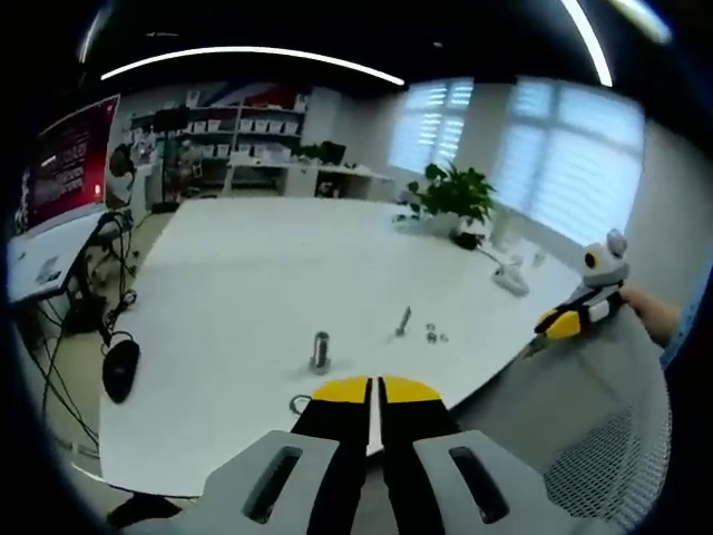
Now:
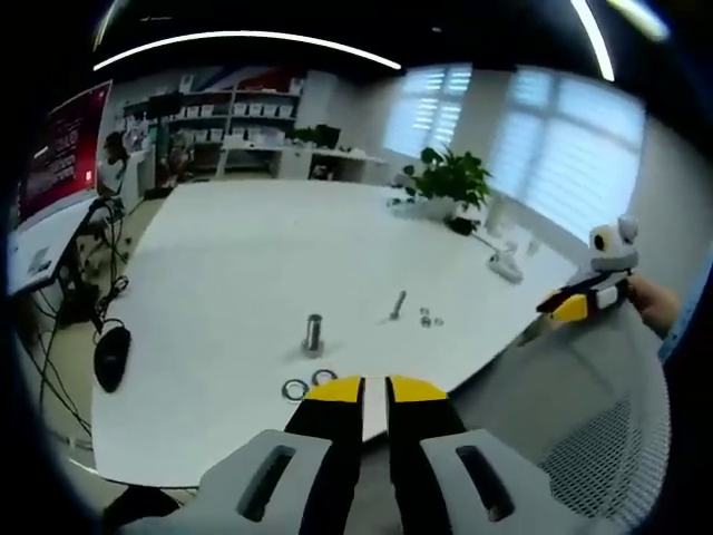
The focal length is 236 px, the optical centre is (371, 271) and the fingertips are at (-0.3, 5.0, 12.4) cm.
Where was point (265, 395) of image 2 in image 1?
[271, 408]
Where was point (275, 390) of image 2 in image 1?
[283, 404]
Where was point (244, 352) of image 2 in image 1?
[252, 368]
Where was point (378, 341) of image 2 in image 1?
[384, 358]
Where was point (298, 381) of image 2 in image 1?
[305, 396]
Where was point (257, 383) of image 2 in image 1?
[265, 398]
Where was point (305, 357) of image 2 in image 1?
[313, 374]
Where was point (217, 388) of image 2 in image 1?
[224, 402]
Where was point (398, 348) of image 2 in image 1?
[404, 364]
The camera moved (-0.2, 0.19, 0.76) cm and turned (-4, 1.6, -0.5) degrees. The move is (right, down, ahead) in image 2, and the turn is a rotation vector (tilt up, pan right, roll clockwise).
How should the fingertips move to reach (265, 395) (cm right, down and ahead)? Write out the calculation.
Same point in image 1: (271, 408)
Lens distortion: too large to triangulate
Depth ≈ 24.7 cm
Right of the camera ≈ -13.3 cm
Down from the camera ≈ 15.5 cm
From the fingertips = (right, down, depth) - fingertips = (-13.3, 15.5, 24.7) - (-0.3, 5.0, 12.4) = (-13.0, 10.5, 12.3) cm
Between the fingers? no
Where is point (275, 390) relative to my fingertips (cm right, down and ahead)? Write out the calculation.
Same point in image 1: (283, 404)
Lens distortion: too large to triangulate
Depth ≈ 25.7 cm
Right of the camera ≈ -12.2 cm
Down from the camera ≈ 15.2 cm
From the fingertips = (right, down, depth) - fingertips = (-12.2, 15.2, 25.7) - (-0.3, 5.0, 12.4) = (-11.9, 10.2, 13.3) cm
Between the fingers? no
